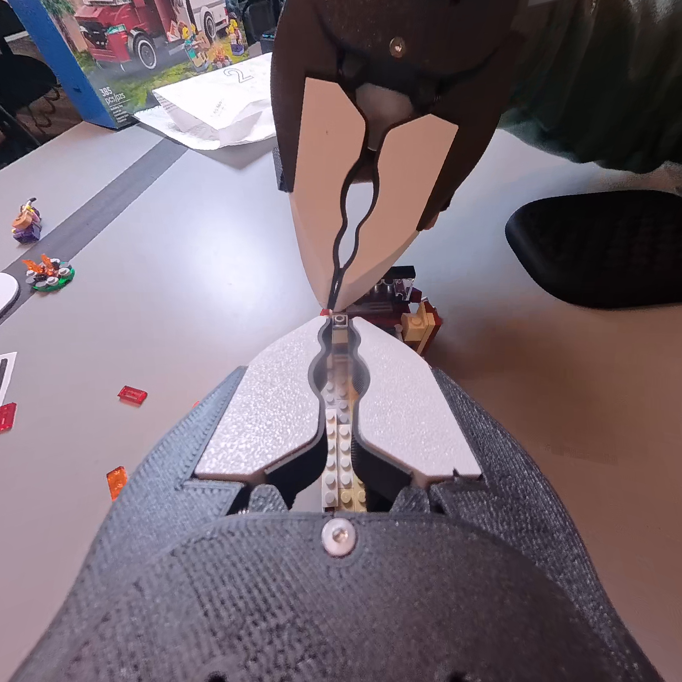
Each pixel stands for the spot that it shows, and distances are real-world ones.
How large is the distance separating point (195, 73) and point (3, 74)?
1.745 metres

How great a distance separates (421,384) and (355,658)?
6.3 cm

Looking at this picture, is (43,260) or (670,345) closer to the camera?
(670,345)

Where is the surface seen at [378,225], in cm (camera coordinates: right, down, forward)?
(1.7, -5.1, 12.7)

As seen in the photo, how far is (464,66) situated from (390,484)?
0.468ft

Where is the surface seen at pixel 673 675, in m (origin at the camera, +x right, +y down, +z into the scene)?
(0.143, 0.143, 0.123)

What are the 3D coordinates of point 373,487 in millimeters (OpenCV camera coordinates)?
(9, 38, 75)

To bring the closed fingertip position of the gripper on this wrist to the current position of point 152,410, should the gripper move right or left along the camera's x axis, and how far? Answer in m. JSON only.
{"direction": "left", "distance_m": 0.123}

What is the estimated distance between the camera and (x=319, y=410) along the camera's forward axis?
0.079 metres

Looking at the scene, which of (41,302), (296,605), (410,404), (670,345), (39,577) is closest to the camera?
(296,605)

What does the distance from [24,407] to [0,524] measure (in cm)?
6.9

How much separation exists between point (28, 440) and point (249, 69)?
0.521 m

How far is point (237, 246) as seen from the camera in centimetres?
26.9

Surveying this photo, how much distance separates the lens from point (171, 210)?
29.8 cm

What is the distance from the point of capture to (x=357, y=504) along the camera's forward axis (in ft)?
0.454

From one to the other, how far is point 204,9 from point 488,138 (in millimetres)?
544

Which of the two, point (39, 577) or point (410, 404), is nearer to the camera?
point (410, 404)

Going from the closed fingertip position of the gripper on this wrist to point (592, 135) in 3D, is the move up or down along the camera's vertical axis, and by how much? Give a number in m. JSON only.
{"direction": "up", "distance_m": 0.142}

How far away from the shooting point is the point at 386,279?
0.167 m

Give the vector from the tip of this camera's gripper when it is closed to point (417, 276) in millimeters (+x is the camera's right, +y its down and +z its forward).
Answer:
(67, -47, 104)

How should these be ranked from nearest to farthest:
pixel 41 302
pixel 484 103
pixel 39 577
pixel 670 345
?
pixel 484 103, pixel 39 577, pixel 670 345, pixel 41 302

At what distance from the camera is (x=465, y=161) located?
0.117 meters

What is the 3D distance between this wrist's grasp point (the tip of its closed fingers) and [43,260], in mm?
266

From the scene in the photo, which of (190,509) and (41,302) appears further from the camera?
(41,302)

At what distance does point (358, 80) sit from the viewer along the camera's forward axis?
0.378 ft

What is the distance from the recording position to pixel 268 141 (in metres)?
0.378

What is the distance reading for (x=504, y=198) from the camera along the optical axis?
1.008 feet
